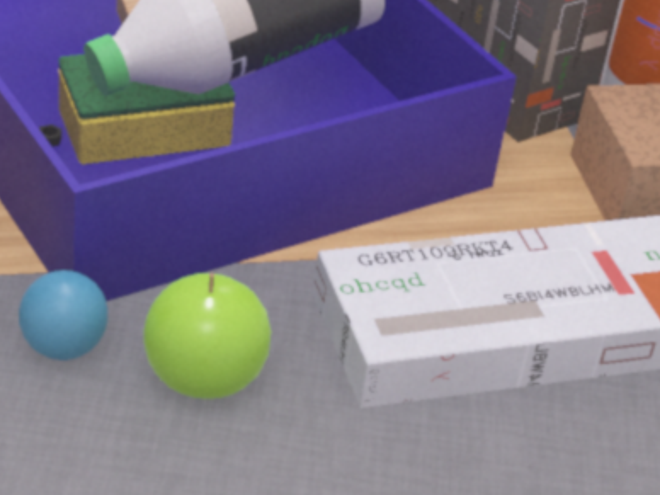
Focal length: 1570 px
Q: camera to the box at pixel column 642, row 155 distance pls
Roughly is fine. Answer in a sentence.
A: The photo places the box at pixel column 642, row 155 at a depth of 34 in.
Q: how far between the box at pixel column 642, row 155 and the bottle at pixel column 245, row 9
Roughly is fine. Answer in a sentence.
A: Taking depth into account, the box at pixel column 642, row 155 and the bottle at pixel column 245, row 9 are 9 in apart.
Q: What distance separates the bottle at pixel column 245, row 9 from the camera? Roughly is fine. Answer in a sentence.
A: The z-distance from the camera to the bottle at pixel column 245, row 9 is 33 in.
Q: I want to know how far point column 609, row 291 is from the camera. Roughly is fine. Answer in a sentence.
A: Point column 609, row 291 has a depth from the camera of 31 in.
